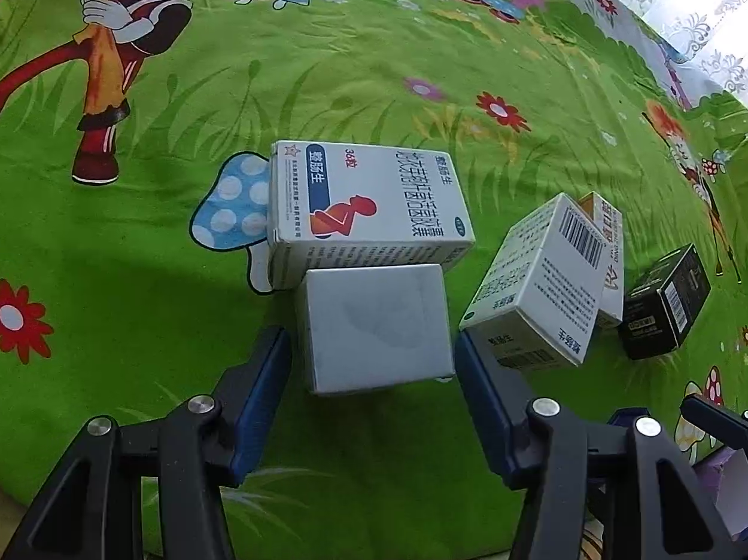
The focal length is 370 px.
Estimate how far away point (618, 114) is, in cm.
30.1
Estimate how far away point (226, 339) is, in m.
0.125
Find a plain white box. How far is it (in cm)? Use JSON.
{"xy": [372, 326], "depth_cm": 9.6}
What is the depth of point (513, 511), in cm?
12.3
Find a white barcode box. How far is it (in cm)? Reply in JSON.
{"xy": [535, 302], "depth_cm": 12.1}
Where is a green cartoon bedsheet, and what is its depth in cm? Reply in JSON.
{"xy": [173, 11], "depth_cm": 18.8}
